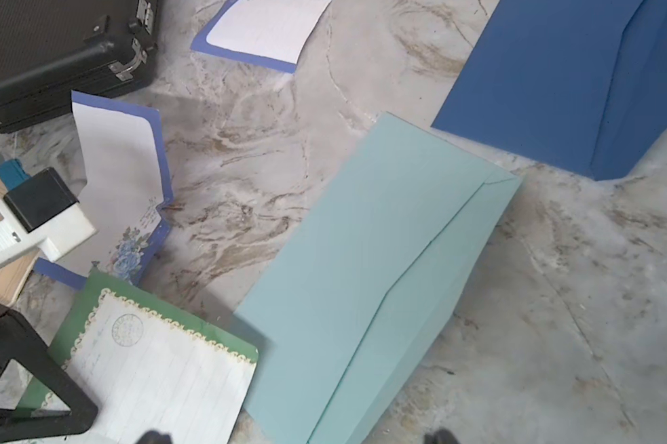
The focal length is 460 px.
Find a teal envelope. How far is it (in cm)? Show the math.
Pixel: (342, 316)
Endpoints: (261, 428), (461, 150)
Size in pixels = √((461 - 261)² + (428 - 150)²) = 342 px
Physical size ≈ 21.9 cm
Distance from the camera = focal length · physical size / size in pixels = 460 · 21.9 / 342 = 29.5 cm
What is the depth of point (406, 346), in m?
0.278
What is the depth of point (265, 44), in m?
0.437
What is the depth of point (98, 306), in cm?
28.8
